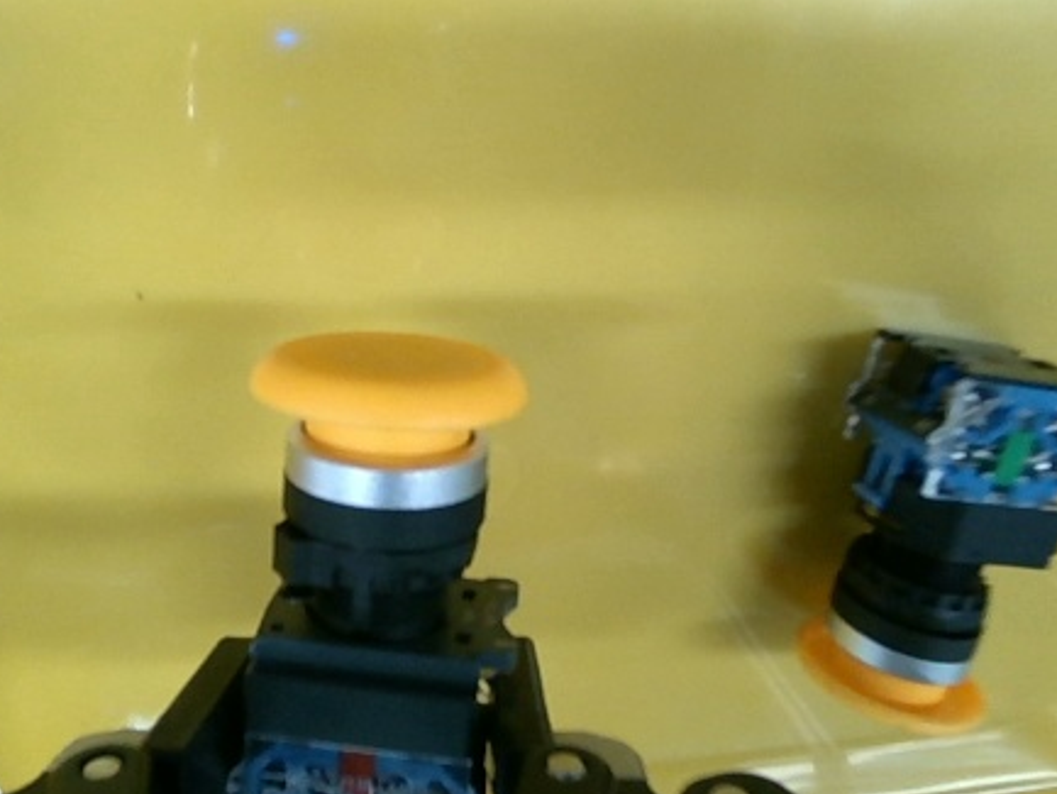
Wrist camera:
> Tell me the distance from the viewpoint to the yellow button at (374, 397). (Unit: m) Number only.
0.135
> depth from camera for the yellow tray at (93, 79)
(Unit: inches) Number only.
6.3
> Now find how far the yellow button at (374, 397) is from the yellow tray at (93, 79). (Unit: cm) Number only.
7.7
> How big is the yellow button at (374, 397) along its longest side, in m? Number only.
0.040
